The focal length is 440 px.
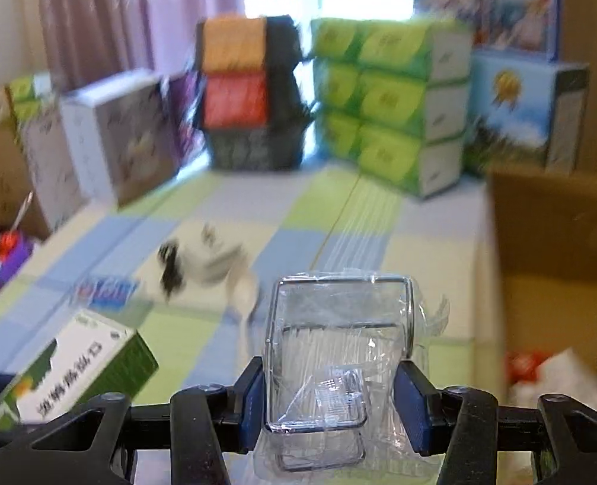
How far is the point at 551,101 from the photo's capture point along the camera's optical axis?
1.634 ft

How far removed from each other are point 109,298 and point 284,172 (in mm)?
385

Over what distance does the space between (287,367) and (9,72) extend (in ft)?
7.423

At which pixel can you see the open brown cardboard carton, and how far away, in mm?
[588,233], 396 mm

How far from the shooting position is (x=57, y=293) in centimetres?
50.8

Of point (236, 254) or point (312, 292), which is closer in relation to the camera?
point (312, 292)

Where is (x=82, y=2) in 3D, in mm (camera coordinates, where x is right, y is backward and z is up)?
(-957, -1573, 1053)

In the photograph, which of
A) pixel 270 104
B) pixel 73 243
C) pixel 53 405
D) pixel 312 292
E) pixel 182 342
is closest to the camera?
pixel 312 292

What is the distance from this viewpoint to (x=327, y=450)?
0.404 feet

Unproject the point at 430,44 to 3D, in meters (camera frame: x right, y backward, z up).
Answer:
(0.160, -0.498, 0.248)

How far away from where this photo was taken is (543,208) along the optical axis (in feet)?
1.321

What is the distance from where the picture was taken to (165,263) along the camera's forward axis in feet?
1.737

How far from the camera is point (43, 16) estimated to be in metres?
1.616

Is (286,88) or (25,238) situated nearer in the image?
(286,88)

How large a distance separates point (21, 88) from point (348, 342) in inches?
64.78

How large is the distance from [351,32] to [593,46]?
0.417 m

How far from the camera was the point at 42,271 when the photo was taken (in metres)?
0.552

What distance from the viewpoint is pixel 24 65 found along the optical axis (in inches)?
69.95
